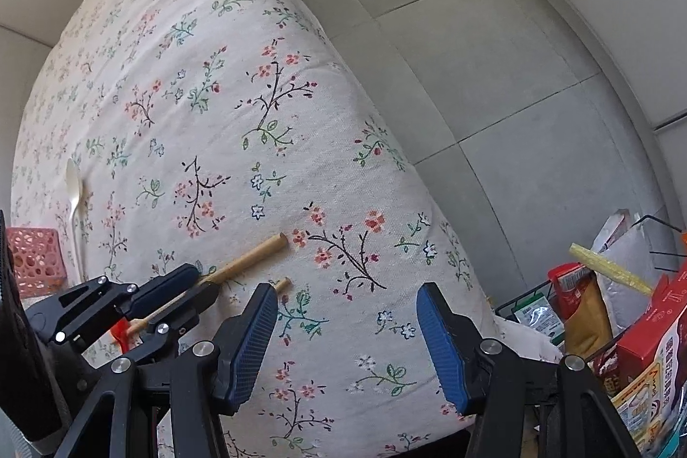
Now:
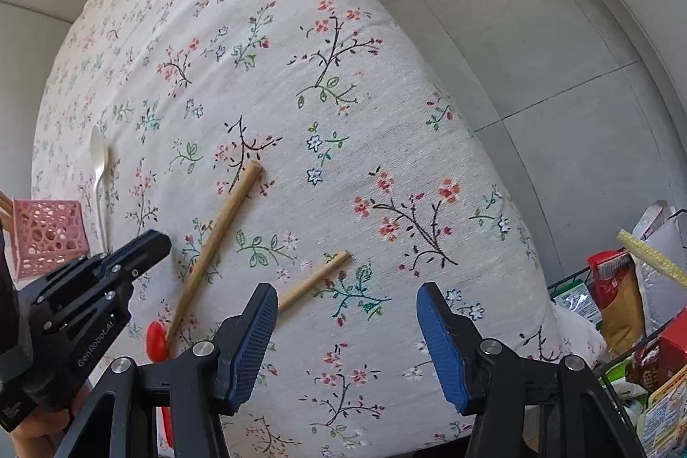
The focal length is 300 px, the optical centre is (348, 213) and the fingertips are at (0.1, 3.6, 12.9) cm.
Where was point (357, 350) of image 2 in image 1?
[303, 367]
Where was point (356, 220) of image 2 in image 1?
[294, 250]
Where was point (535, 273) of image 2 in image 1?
[467, 293]
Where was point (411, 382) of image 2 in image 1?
[355, 396]
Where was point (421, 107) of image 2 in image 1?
[349, 145]
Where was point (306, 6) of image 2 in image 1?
[252, 51]
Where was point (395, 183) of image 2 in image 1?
[326, 217]
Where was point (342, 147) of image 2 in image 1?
[280, 185]
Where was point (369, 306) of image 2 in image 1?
[310, 327]
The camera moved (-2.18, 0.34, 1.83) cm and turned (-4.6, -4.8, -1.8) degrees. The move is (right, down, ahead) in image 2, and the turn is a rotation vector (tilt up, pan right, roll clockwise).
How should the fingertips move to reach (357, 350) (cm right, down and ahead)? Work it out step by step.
In image 1: (303, 367)
Lens distortion: too large to triangulate
Estimated depth: about 16.0 cm
Right of the camera: about 0.5 cm
Down from the camera: about 7.9 cm
From the fingertips = (right, down, depth) - fingertips = (0.5, 7.9, 16.0) - (0.1, 3.6, 12.9) = (0.4, 4.3, 3.1) cm
Between the fingers? no
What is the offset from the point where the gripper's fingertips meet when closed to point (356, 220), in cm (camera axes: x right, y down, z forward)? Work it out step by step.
In image 1: (294, 250)
Lens distortion: small
Without the rotation = (294, 250) rotated by (4.6, 4.8, 1.8) degrees = (319, 224)
Parallax in x = 319 - 356 = -37 px
Pixels from centre = 319 - 348 = -29 px
Depth = (focal length * move right - pixels from centre * move ahead) / parallax = (300 * (-2.18) - (-29) * 1.83) / (-37) = (-654 - (-53.07)) / (-37) = -600.93 / (-37) = 16.2 cm
Right of the camera = (x - centre x) * depth / focal length = (356 - 348) * 16.2 / 300 = 0.4 cm
Down from the camera = (y - centre y) * depth / focal length = (220 - 213) * 16.2 / 300 = 0.4 cm
From the fingertips = (right, down, depth) - fingertips = (0.4, 0.4, 16.2) - (0.1, 3.6, 12.9) = (0.3, -3.2, 3.3) cm
Between the fingers? no
